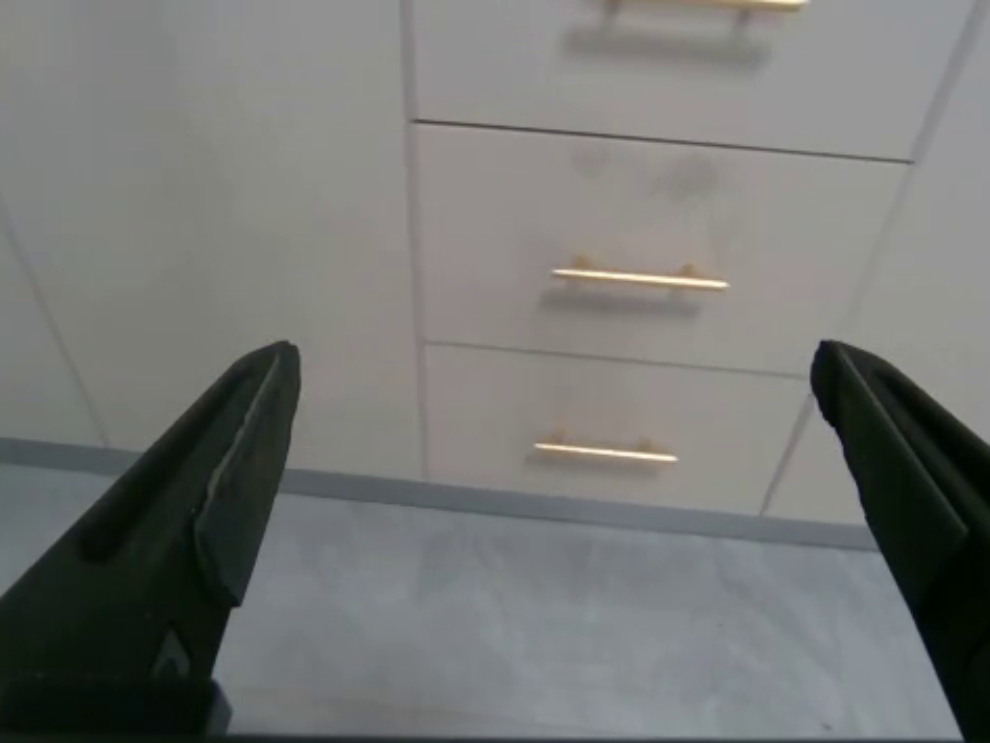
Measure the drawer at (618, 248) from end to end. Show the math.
Real size ≈ 39.1 cm
Edges: (421, 231), (861, 270)
Size in pixels = √((861 − 421)² + (270 − 231)²) = 442 px
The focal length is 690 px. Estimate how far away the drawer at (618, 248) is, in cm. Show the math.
Distance = focal length × real size ÷ size in pixels = 690 × 39.1 ÷ 442 = 61.0 cm
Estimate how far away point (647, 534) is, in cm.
86.5
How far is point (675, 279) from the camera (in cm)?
60.8
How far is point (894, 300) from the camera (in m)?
0.622
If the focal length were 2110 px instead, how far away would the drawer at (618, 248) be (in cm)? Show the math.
Distance = focal length × real size ÷ size in pixels = 2110 × 39.1 ÷ 442 = 186.7 cm
